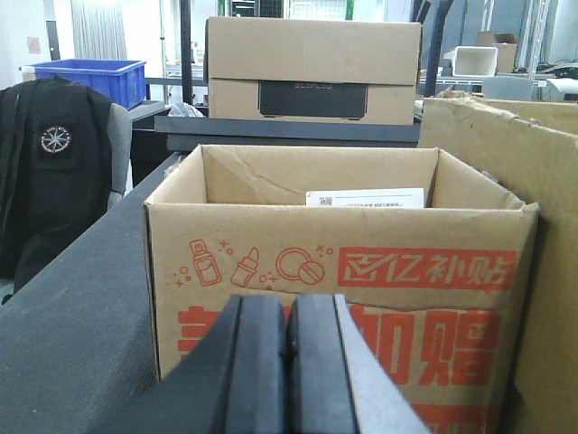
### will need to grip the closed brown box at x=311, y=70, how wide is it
Somewhere near 20.6 centimetres.

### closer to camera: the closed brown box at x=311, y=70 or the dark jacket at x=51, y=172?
The closer one is the closed brown box.

